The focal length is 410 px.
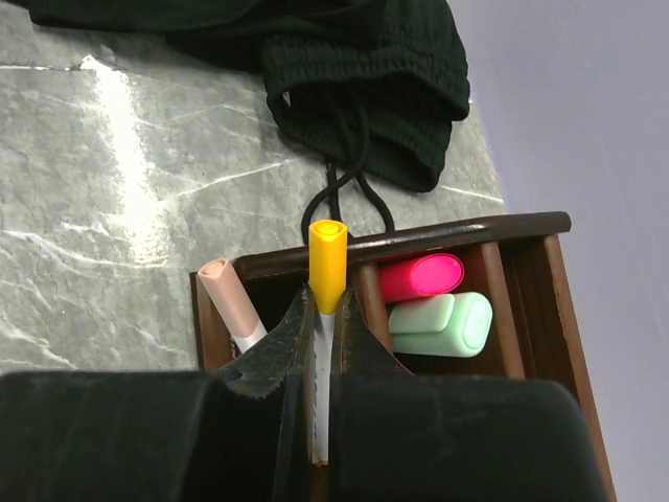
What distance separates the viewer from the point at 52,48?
0.227 metres

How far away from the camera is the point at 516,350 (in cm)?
15.2

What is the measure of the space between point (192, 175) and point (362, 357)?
19.7 cm

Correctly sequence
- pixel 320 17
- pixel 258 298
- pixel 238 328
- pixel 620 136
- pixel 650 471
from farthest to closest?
pixel 650 471, pixel 620 136, pixel 320 17, pixel 258 298, pixel 238 328

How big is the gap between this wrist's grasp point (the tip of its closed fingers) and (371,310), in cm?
2.1

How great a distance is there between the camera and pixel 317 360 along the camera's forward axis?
108mm

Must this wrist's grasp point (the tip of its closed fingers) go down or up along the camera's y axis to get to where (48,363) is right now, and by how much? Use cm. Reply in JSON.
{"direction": "down", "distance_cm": 3.8}

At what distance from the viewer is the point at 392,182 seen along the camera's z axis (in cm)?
30.1

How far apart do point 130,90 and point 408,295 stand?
0.204 metres

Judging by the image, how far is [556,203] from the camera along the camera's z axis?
1.041 ft

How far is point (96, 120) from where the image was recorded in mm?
230

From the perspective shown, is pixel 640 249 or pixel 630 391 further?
pixel 630 391

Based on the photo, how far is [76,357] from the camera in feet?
0.670

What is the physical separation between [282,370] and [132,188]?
7.67 inches

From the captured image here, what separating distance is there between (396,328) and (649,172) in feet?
0.698

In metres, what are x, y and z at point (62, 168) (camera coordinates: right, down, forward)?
(-0.150, -0.043, 0.218)

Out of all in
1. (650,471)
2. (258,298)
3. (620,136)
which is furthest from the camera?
(650,471)

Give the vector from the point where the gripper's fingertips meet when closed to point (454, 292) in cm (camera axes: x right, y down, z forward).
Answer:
(5.0, -0.1, 1.5)

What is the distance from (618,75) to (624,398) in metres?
0.227

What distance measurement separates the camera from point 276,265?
15.7cm

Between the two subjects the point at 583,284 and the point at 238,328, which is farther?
the point at 583,284

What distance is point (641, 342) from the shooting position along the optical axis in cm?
28.2

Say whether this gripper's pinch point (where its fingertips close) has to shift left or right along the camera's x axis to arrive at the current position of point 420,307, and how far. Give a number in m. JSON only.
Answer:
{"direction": "right", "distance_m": 0.035}

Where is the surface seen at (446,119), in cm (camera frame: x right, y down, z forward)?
(7.9, -9.7, 30.9)

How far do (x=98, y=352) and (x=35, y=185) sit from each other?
3.65 inches

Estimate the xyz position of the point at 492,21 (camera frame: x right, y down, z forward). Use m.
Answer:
(0.124, -0.187, 0.336)

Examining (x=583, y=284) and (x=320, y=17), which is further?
(x=583, y=284)
